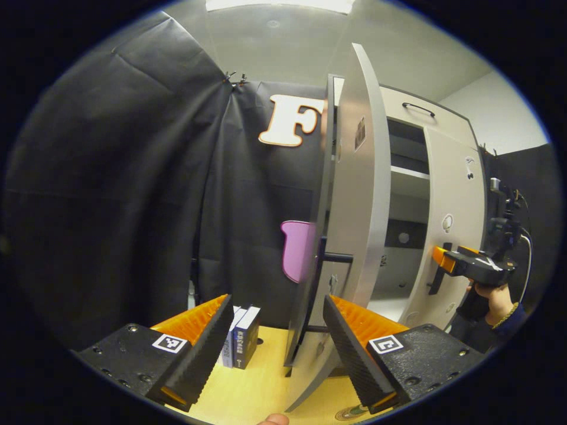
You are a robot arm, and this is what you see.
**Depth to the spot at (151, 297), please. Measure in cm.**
45.0 cm

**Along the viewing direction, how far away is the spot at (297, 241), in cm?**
68.2 cm

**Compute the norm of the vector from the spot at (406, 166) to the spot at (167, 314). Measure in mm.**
1137 mm

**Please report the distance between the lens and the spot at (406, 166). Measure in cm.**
62.1 cm

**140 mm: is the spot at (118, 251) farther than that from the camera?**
yep

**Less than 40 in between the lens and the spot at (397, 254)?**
yep

